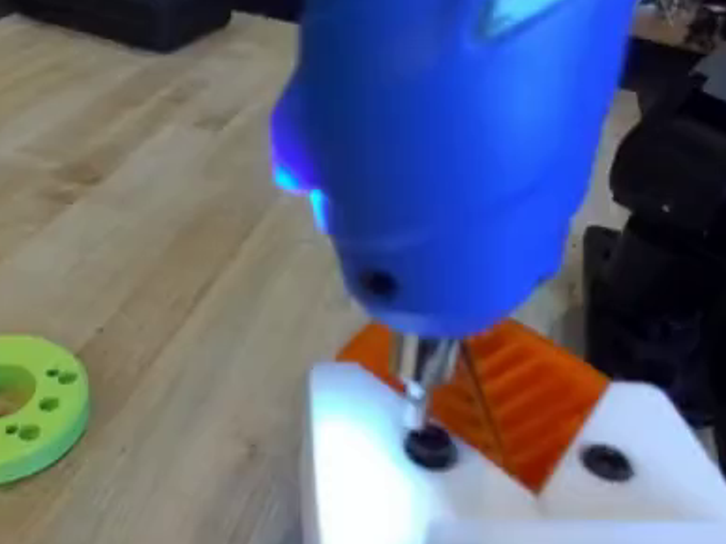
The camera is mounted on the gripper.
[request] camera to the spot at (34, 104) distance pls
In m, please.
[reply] 0.626 meters, roughly.
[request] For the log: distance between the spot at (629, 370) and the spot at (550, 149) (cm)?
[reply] Looks like 36.6 centimeters.
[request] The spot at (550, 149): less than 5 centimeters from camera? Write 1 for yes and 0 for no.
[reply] 0
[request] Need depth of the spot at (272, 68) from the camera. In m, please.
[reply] Around 0.799 meters.
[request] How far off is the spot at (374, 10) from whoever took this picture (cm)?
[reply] The depth is 9.1 centimeters.
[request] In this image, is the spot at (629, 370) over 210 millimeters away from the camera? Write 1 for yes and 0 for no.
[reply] 1
